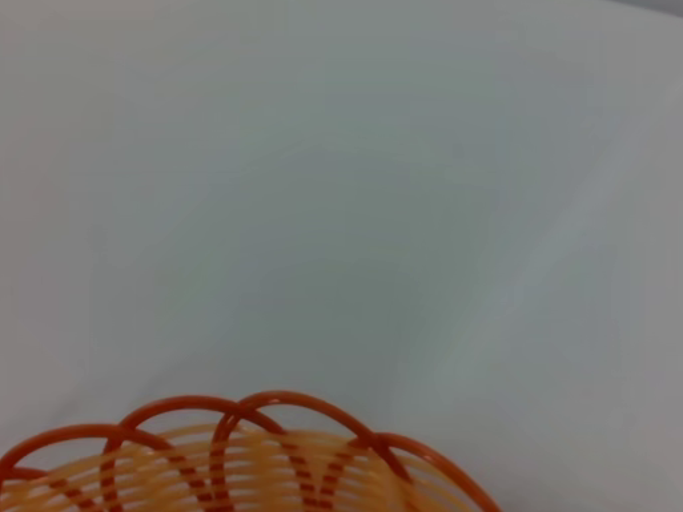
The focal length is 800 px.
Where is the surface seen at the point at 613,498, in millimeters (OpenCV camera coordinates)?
(75, 67, 225)

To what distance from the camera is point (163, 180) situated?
0.334 m

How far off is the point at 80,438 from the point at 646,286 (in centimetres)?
19.1

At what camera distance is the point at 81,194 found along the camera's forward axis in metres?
0.335

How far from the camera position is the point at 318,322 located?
0.277 m

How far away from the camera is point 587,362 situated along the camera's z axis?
25.3cm

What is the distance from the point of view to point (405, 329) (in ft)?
0.888

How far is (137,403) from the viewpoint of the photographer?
0.266 meters

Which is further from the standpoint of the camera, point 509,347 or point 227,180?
point 227,180

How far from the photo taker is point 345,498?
0.230m

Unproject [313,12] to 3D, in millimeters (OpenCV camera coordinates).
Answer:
(-14, -118, 395)

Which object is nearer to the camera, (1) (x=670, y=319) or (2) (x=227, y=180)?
(1) (x=670, y=319)

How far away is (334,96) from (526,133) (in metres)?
0.085

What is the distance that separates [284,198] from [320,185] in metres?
0.015

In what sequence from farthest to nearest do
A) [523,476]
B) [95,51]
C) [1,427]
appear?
[95,51] → [1,427] → [523,476]

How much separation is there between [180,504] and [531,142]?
0.188m

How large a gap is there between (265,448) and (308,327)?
4.8 centimetres

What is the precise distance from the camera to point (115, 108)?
36.9 centimetres

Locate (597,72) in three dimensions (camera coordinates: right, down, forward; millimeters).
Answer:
(106, -76, 338)

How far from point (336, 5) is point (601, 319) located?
214 mm

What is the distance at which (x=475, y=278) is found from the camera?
11.02 inches

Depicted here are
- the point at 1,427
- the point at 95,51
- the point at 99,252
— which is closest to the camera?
the point at 1,427

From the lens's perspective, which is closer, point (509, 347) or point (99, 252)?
point (509, 347)
